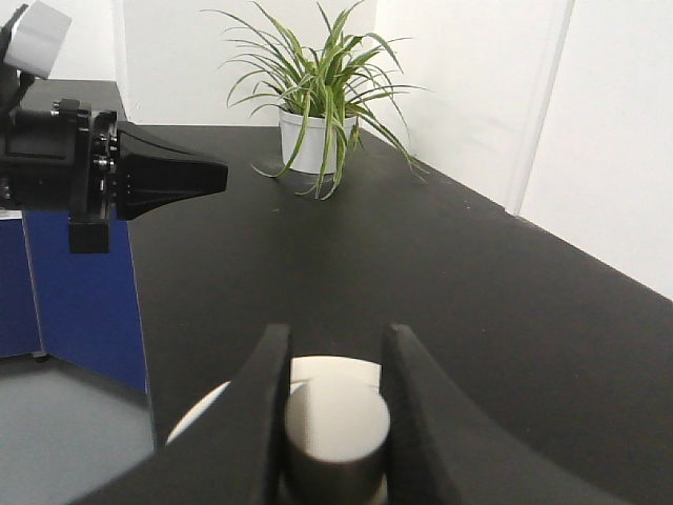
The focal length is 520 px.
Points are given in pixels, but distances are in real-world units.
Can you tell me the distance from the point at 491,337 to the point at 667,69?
489 mm

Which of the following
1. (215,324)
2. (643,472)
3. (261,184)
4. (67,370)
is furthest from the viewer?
(67,370)

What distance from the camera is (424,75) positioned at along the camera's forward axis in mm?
1340

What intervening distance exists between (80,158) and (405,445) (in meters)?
0.281

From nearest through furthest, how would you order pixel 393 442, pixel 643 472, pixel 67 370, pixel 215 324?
pixel 393 442 < pixel 643 472 < pixel 215 324 < pixel 67 370

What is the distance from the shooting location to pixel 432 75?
1.308 metres

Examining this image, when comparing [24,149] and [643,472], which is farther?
[643,472]

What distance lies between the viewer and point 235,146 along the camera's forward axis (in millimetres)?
1304

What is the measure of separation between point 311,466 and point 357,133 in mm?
1199

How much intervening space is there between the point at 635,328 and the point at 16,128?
744mm

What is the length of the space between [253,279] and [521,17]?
756 mm

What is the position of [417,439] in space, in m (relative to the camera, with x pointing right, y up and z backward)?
(0.013, -0.031, -0.079)

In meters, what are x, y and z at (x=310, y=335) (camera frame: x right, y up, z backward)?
(-0.028, -0.116, -0.615)

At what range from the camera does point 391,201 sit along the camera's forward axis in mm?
1068

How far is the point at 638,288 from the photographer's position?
822 millimetres

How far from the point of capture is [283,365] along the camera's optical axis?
0.102 m

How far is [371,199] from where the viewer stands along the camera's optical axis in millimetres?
1068

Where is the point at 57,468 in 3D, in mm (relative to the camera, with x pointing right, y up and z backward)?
(-663, -555, -1259)

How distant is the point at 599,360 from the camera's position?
0.633 meters

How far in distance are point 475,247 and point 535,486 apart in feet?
2.835

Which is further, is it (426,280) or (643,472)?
(426,280)

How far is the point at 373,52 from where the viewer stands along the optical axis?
110.7cm
